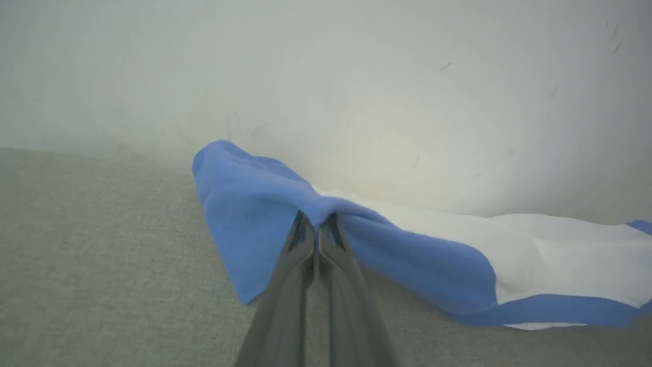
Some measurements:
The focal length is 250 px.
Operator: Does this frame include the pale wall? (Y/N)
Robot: Y
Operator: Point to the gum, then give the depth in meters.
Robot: No gum in view, so I can't say.
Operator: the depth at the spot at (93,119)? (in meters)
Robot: 0.342 m
